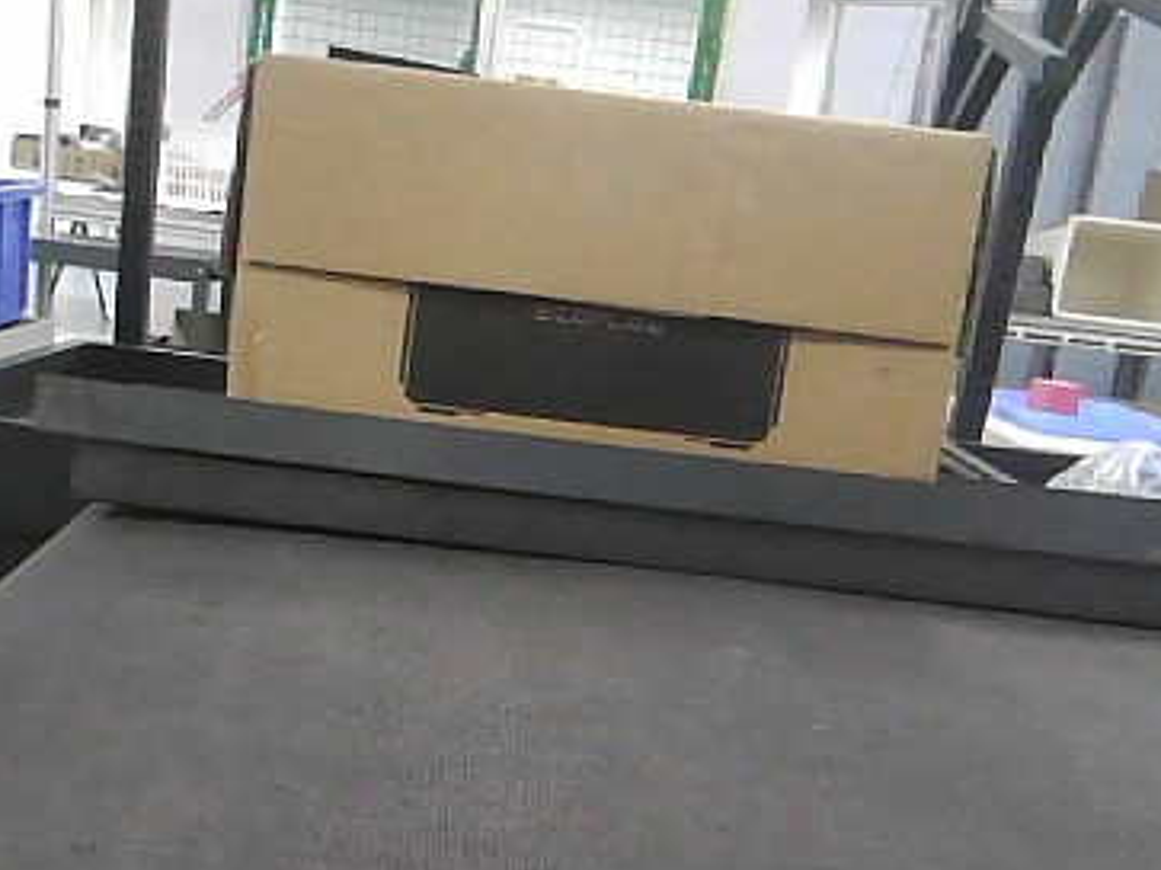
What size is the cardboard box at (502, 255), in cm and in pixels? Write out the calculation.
Physical size ~ 44.7 cm
Edges: (242, 226), (964, 309)
Apparent size = sqrt((964 - 242)**2 + (309 - 226)**2) = 727 px
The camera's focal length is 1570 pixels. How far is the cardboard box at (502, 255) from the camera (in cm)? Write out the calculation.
Depth = focal length * physical size / apparent size = 1570 * 44.7 / 727 = 96.5 cm
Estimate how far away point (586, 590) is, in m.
0.924
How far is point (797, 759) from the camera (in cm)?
67.9
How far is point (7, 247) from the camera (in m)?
1.772
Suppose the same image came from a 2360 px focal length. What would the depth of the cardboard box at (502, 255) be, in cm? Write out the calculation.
Depth = focal length * physical size / apparent size = 2360 * 44.7 / 727 = 145.1 cm
